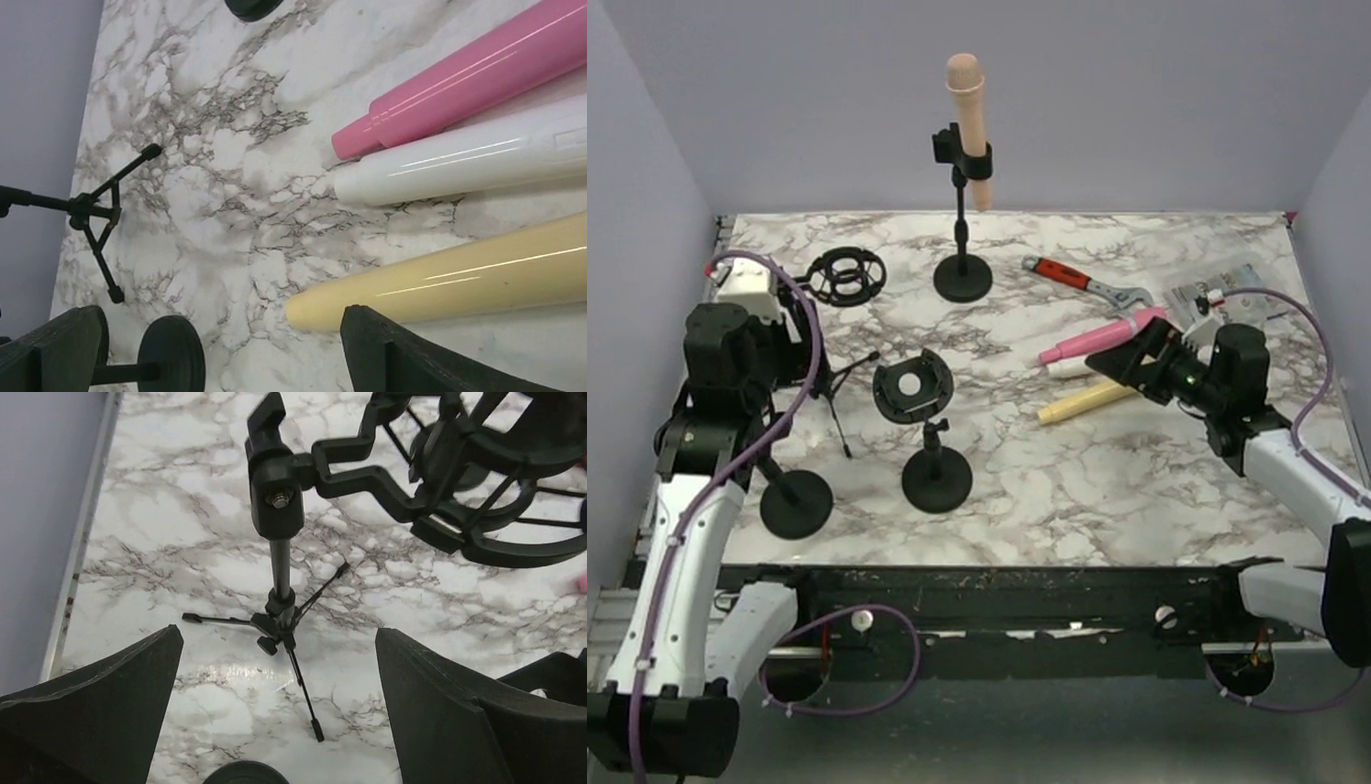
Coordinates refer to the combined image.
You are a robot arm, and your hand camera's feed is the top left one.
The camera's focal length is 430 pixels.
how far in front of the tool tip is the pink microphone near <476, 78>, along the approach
About 11.7 cm
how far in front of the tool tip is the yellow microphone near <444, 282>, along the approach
About 4.1 cm
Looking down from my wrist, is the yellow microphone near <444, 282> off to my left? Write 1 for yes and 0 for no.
0
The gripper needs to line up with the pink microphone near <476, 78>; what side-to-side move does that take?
12.3 cm right
